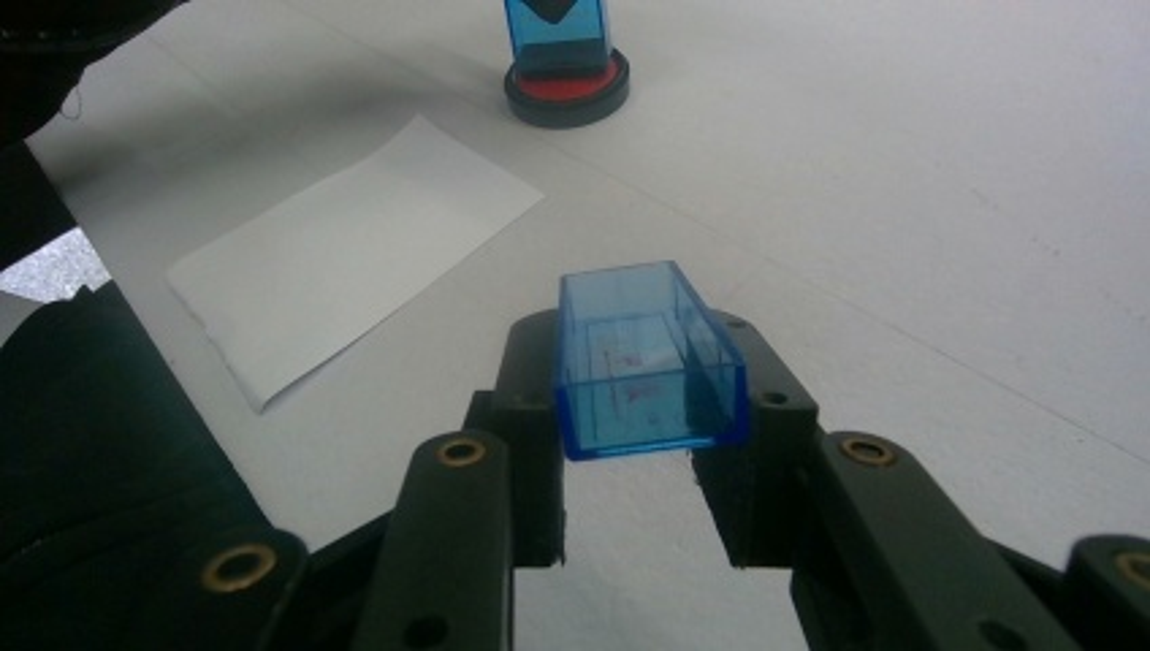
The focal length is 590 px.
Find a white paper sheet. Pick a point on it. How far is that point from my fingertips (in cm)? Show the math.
Where the fingertips would meet: pixel (620, 369), depth ≈ 11.2 cm
White paper sheet: pixel (305, 278), depth ≈ 26.4 cm
Forward = object depth − fingertip depth = 26.4 − 11.2 = 15.2 cm
Right of the fingertips ≈ -12.9 cm
Down from the fingertips ≈ -3.0 cm
Straight-line distance = √(forward² + right² + down²) = √(15.2² + (-12.9)² + (-3.0)²) = 20.2 cm
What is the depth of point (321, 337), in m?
0.24
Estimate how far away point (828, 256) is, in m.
0.24
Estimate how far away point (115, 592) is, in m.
0.19
